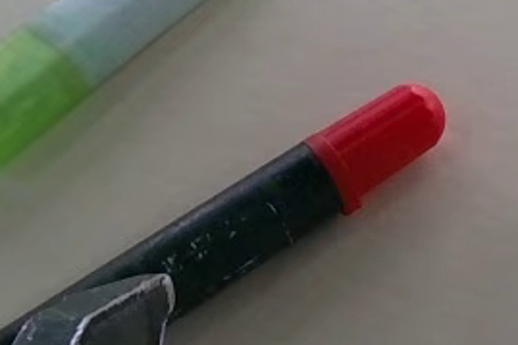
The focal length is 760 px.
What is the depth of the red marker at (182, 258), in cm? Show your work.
Real size ≈ 1.8 cm
Edge pixels: (164, 229), (207, 298)
Apparent size = √((207 - 164)² + (298 - 229)²) = 81 px
Distance = focal length · real size / apparent size = 760 · 1.8 / 81 = 16.9 cm
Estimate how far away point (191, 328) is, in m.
0.163
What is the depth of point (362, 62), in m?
0.193
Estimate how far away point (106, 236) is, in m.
0.175
